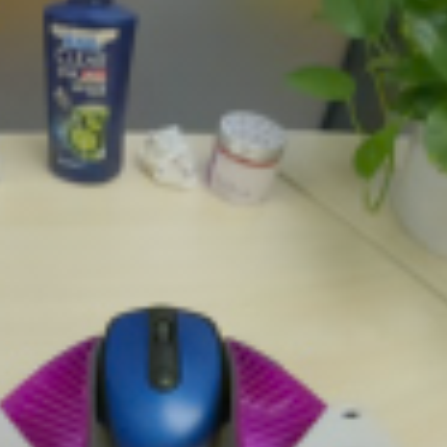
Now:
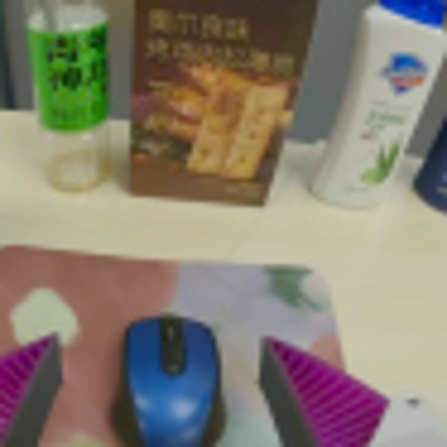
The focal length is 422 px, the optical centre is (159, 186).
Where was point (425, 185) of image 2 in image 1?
[54, 158]
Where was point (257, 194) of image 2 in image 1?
out of view
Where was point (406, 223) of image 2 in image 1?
[18, 199]
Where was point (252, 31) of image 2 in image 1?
out of view
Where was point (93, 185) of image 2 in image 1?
out of view
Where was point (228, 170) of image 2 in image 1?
out of view
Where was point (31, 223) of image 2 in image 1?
out of view
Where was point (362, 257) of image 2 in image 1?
out of view
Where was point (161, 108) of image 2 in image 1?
out of view
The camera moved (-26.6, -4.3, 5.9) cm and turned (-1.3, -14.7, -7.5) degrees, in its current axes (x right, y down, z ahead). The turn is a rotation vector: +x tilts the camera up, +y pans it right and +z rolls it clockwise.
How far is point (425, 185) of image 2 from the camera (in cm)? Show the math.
Match in image 1: (54, 158)
Lens distortion: too large to triangulate
Estimated depth: about 36.6 cm
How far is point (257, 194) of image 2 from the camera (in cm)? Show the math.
Match in image 1: out of view, so can't triangulate
Estimated depth: about 34.4 cm
